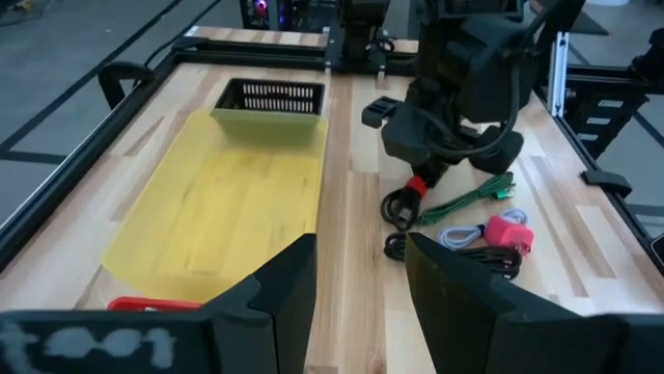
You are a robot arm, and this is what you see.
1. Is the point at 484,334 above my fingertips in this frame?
No.
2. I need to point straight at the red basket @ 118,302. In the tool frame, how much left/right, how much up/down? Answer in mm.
Left 186 millimeters, down 123 millimeters.
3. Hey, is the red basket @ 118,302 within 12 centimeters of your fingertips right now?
No.
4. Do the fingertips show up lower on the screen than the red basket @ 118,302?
No.
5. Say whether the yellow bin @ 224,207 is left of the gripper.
Yes.
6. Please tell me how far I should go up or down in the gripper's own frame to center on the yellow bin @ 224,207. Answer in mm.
Down 110 millimeters.
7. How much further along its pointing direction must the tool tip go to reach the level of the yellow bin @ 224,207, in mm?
295 millimeters.
